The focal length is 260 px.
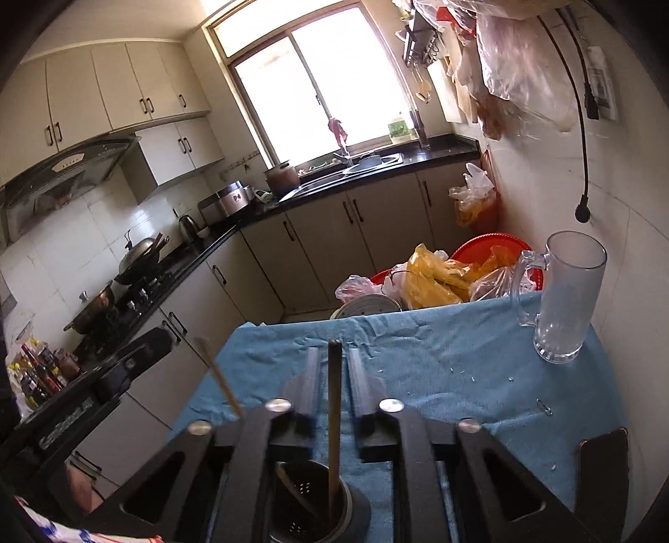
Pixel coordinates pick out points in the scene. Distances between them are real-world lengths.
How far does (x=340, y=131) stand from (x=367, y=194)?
519mm

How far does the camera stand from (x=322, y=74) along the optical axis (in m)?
1.33

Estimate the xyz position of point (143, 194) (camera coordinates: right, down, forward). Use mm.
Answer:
(-1221, -614, 1264)

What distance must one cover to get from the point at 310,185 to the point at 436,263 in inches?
42.68

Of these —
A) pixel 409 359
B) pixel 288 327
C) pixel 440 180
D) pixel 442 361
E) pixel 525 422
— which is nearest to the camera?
pixel 525 422

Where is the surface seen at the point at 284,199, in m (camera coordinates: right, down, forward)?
(-0.272, -0.536, 1.459)

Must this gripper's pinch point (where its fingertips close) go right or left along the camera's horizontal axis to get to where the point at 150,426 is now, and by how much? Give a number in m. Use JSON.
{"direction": "left", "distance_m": 0.754}

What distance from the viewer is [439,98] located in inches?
42.55

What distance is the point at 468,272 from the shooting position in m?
0.67

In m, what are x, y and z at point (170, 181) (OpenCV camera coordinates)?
(-1.056, -0.711, 1.352)

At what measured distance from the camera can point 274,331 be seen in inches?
20.47

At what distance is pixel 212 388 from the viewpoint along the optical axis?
0.44m

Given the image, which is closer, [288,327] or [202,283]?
[288,327]

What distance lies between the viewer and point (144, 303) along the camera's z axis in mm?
963

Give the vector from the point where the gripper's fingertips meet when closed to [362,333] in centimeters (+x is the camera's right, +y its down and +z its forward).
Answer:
(5.2, 3.8, 29.4)

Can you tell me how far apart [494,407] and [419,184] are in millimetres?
1112

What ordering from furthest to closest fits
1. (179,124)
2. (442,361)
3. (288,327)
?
1. (179,124)
2. (288,327)
3. (442,361)

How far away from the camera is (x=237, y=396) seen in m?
0.40

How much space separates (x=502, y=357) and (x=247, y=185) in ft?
6.78

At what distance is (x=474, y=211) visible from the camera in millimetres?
889

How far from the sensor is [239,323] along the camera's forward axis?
4.650 feet

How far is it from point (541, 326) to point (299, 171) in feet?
6.26

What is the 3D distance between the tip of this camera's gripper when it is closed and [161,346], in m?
0.11

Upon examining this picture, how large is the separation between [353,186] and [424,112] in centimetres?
73.0

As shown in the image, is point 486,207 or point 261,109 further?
point 261,109

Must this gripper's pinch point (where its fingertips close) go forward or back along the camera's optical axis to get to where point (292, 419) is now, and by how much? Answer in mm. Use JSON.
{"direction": "back", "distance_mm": 57}

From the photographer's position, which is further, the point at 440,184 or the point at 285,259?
the point at 285,259
